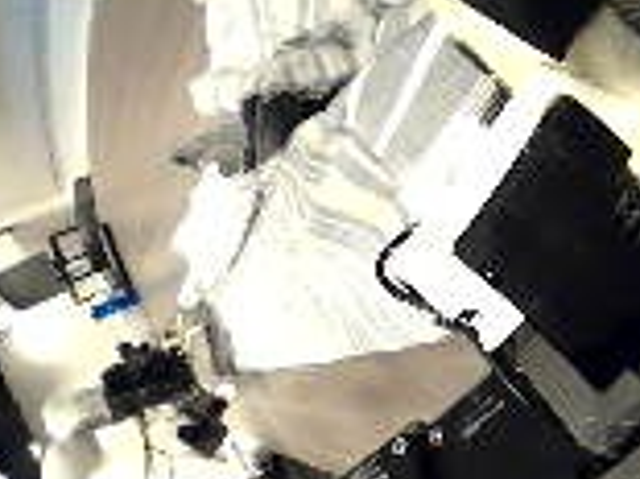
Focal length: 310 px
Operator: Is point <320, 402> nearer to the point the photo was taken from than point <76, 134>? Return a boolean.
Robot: true
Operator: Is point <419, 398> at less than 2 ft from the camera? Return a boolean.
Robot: true
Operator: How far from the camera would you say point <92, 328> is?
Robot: about 13.9 ft
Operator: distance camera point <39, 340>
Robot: about 11.8 ft
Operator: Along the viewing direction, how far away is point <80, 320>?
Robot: about 13.6 ft
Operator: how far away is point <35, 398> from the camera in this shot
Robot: about 10.5 ft
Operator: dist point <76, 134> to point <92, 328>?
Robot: about 12.3 ft
